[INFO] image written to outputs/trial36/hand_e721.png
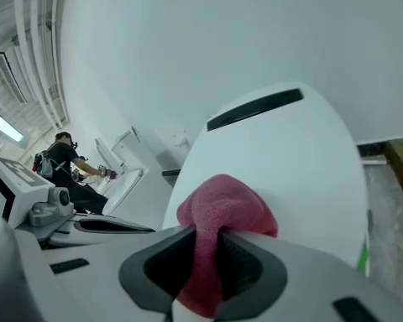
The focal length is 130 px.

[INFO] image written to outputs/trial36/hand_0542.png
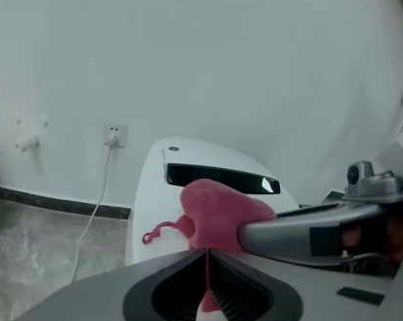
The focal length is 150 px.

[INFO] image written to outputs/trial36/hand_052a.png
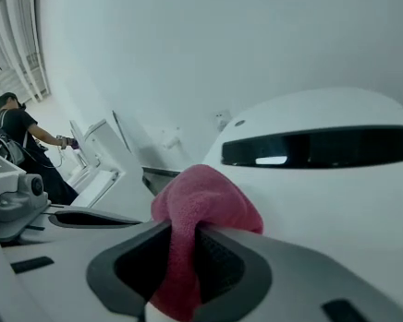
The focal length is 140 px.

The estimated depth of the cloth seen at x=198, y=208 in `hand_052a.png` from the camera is 10.1 centimetres.
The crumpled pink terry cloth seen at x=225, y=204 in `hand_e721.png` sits 10.3 centimetres from the camera.
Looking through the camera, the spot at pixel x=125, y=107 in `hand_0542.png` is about 44.7 centimetres away.
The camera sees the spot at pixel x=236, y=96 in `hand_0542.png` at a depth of 50.9 centimetres.
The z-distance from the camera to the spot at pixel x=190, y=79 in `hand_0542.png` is 45.4 centimetres.
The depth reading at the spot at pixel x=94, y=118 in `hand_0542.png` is 43.2 centimetres.
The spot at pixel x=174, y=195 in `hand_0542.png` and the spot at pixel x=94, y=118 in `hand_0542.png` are 43.3 centimetres apart.
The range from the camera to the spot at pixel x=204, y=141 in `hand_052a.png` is 71.3 centimetres.
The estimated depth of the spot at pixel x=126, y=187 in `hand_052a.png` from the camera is 75.6 centimetres.
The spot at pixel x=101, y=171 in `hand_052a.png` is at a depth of 87.3 centimetres.
